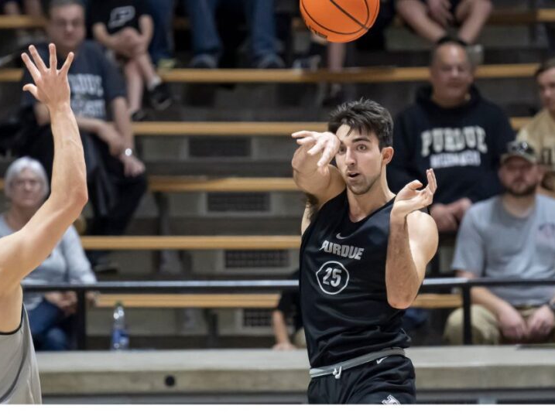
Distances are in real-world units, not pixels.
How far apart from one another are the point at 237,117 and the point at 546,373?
5.79 m

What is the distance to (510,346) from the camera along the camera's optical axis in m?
11.9

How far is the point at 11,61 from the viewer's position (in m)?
16.6

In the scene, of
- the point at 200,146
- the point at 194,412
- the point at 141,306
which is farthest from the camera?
the point at 200,146

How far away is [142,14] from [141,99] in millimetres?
658

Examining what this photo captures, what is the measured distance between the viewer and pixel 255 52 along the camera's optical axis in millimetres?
16294

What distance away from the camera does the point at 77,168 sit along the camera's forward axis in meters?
6.92

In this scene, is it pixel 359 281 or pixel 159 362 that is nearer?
pixel 359 281

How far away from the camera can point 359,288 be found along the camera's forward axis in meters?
8.21

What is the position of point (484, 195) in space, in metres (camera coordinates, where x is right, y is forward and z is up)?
(1.31, 13.63, 0.08)

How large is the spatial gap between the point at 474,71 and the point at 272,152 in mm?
1681

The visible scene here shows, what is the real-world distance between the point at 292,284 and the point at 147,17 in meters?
4.88

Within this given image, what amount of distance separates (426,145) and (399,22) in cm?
313

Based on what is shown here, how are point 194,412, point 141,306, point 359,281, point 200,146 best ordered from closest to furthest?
point 194,412 → point 359,281 → point 141,306 → point 200,146

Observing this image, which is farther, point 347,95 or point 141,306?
point 347,95

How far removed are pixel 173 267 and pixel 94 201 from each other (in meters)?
0.72

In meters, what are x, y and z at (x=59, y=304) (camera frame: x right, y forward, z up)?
(-1.25, 12.29, -0.55)

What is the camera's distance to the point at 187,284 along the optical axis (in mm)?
11521

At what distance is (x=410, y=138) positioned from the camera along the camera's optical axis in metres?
13.9

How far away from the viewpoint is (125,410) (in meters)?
4.98

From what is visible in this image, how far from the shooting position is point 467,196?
1369cm

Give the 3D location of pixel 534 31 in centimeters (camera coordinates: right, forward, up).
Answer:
(206, 1719, 142)

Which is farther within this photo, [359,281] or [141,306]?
[141,306]
